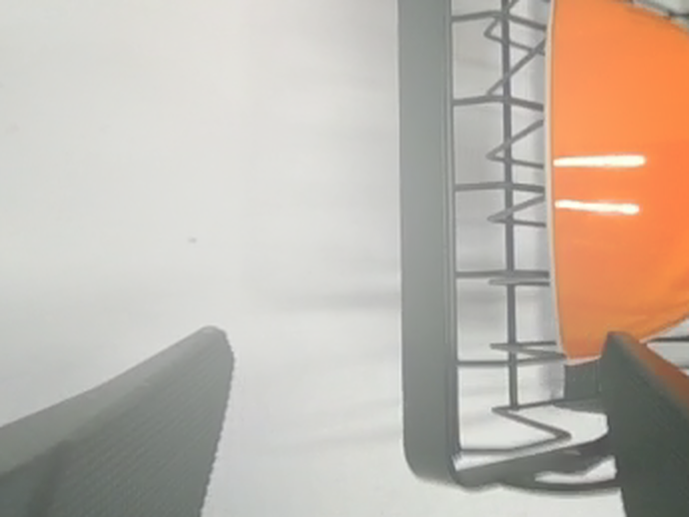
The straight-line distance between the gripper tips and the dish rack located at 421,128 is 71 mm.
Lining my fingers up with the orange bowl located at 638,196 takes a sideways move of 55 mm to the right.
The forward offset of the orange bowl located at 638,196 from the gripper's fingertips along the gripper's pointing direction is 60 mm.
